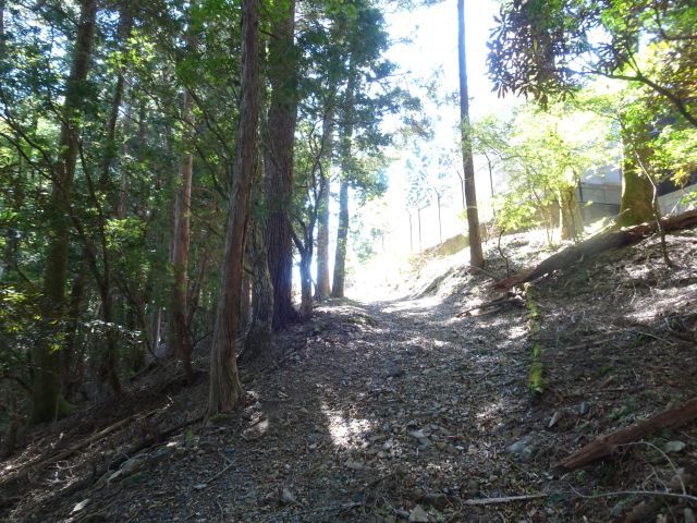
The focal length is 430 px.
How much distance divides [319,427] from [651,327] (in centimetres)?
370

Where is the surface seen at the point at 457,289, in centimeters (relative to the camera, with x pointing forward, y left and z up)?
(1276, -327, -83)

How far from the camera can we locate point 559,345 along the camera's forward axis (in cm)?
504

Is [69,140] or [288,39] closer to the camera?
[288,39]

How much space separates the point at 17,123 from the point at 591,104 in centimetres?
929

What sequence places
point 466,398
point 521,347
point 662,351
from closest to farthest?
point 662,351, point 466,398, point 521,347

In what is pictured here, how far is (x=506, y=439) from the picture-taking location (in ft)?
12.3

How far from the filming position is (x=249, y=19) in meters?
4.99

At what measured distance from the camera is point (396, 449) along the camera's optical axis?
3.95m

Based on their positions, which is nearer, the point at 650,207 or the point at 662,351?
the point at 662,351

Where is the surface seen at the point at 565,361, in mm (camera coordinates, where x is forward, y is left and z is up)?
(4543, -2314, -1061)

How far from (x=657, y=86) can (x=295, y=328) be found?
6340mm

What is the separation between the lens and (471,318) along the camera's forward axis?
8430 mm

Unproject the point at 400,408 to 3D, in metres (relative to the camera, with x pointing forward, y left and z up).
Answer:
(4.79, -0.58, -1.64)

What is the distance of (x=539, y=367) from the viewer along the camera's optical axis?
4.51 m

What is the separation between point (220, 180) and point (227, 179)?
189cm

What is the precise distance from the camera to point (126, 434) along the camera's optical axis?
6.05 metres

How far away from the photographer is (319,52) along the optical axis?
23.2ft

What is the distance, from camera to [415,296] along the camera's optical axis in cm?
1577

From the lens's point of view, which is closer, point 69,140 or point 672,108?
point 672,108

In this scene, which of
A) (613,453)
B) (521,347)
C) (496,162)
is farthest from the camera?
(496,162)

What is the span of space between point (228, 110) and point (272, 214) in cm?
200

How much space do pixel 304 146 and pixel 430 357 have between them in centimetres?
619
